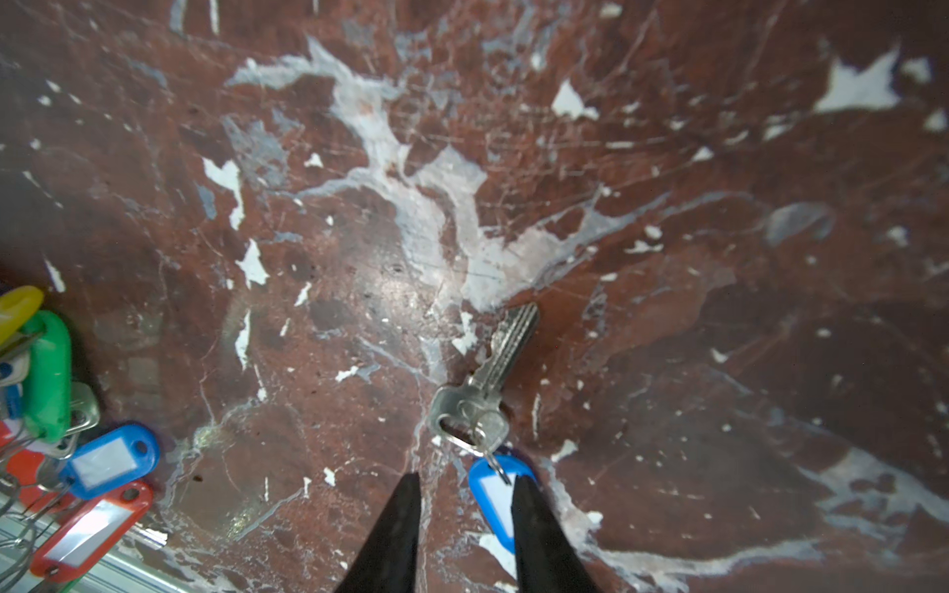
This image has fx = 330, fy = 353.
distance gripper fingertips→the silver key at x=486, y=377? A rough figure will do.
3 centimetres.

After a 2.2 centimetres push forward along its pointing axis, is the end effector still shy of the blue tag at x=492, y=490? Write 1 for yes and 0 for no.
0

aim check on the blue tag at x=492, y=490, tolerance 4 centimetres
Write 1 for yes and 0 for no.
1

